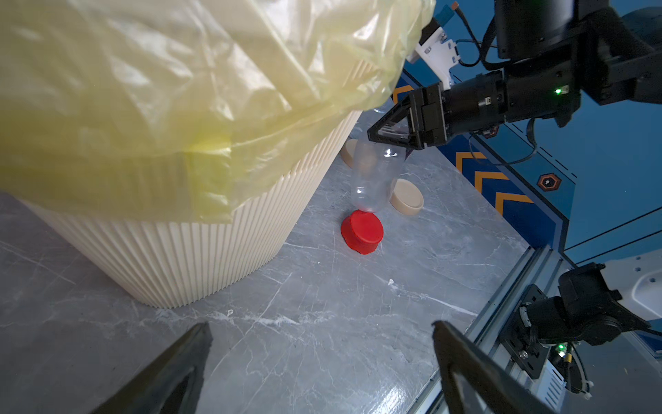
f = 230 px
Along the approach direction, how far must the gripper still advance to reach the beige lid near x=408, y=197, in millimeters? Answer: Approx. 378 mm
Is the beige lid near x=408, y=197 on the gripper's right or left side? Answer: Right
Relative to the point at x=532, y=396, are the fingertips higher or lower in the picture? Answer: Higher
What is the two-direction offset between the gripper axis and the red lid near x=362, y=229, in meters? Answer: Right 0.063 m, down 0.121 m
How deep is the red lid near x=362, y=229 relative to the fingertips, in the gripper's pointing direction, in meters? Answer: Approx. 0.261 m
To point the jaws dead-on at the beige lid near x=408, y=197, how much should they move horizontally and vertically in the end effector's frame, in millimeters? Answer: Right 178 mm, down 122 mm
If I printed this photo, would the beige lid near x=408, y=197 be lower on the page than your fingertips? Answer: No
